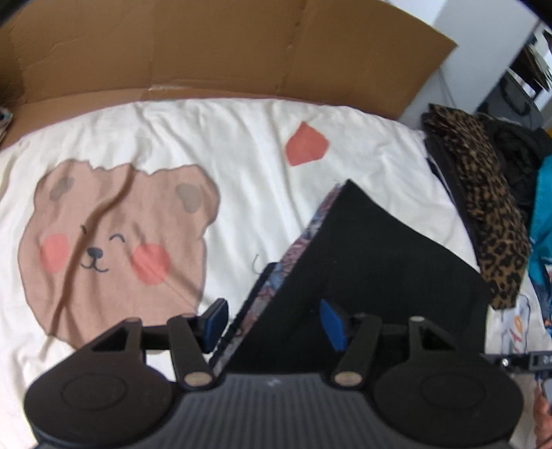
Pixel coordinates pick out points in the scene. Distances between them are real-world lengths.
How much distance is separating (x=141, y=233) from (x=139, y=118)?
168mm

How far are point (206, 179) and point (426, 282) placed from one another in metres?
0.24

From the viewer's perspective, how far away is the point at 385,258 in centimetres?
22.4

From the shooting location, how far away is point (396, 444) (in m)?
0.03

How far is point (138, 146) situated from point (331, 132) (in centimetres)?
24.0

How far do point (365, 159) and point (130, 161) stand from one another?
278mm

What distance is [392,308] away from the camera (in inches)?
7.98

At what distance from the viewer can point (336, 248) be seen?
21.6 centimetres

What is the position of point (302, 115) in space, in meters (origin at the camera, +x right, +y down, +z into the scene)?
(0.041, -0.173, 0.313)

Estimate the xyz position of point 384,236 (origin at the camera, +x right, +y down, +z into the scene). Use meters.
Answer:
(0.112, -0.007, 0.237)

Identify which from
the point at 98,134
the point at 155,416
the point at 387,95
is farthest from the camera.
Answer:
the point at 387,95

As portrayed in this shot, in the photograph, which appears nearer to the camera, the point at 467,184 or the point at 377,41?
the point at 377,41

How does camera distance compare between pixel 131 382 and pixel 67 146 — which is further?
pixel 67 146

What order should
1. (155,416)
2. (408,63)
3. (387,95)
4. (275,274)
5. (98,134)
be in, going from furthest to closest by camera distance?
(387,95) → (408,63) → (98,134) → (275,274) → (155,416)

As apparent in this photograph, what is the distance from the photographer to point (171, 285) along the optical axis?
0.18 metres

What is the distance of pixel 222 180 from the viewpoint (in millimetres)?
233

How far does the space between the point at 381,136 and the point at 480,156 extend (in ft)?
0.55

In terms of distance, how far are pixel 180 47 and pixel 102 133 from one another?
18.6 centimetres

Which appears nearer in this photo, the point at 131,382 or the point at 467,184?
the point at 131,382

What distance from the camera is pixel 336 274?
8.14 inches

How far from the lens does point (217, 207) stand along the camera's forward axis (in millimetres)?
218

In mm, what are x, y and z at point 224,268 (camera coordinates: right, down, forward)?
(-38, 20, 195)

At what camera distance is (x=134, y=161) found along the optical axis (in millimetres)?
221
